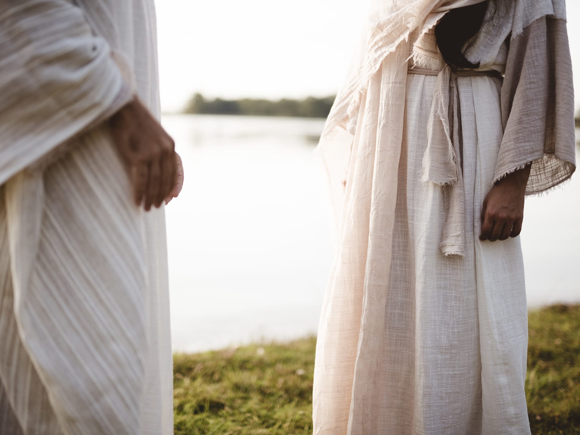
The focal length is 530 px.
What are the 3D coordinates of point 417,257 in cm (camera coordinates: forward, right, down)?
(170, 41, 13)

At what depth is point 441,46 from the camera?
1.65m

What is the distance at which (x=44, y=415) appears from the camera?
1.03 metres

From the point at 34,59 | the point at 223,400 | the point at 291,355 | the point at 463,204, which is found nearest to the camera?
the point at 34,59

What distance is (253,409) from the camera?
242 centimetres

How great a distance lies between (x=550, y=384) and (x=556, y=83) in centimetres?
169

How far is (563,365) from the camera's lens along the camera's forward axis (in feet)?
9.53

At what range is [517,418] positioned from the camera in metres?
1.64

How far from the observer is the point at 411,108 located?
5.78ft

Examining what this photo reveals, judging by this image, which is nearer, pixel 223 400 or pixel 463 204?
pixel 463 204

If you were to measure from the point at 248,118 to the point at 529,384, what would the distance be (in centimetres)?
2648

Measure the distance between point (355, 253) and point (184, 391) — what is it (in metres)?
1.28

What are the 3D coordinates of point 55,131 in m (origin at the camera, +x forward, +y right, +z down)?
(0.96, -0.43, -0.16)

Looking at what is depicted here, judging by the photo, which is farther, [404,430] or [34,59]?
[404,430]

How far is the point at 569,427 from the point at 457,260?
1.16 metres

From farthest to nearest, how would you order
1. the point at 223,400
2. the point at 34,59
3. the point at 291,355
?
the point at 291,355
the point at 223,400
the point at 34,59

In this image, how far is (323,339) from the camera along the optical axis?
1.87 meters

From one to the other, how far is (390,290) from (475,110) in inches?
25.4

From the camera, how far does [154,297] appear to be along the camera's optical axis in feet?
4.09

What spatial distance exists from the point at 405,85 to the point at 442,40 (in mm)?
184

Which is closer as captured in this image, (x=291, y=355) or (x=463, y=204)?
(x=463, y=204)

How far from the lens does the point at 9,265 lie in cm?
100

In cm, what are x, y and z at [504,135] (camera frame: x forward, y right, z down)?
(161, 66, -25)
